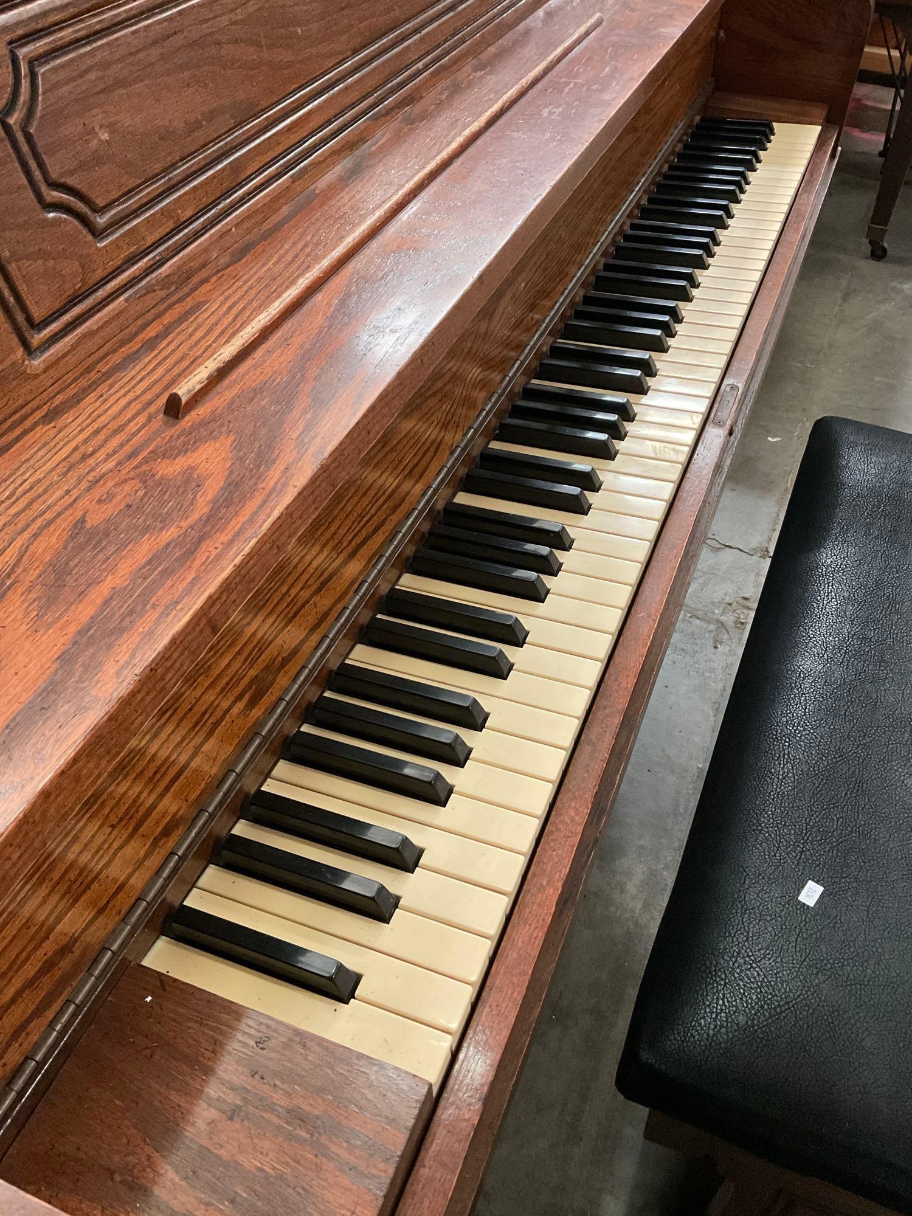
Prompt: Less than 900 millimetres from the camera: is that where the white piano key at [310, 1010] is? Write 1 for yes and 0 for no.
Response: 1

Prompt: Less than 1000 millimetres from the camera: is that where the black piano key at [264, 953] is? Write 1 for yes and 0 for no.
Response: 1

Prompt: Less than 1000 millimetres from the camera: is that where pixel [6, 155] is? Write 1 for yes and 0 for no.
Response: 1

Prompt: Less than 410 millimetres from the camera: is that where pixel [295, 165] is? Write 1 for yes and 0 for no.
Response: 0

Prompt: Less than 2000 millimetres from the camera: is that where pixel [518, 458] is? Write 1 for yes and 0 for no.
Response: 1

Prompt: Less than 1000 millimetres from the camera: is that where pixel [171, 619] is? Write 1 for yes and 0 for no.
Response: 1

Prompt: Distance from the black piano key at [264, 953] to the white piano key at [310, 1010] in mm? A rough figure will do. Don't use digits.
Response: thirty-three millimetres

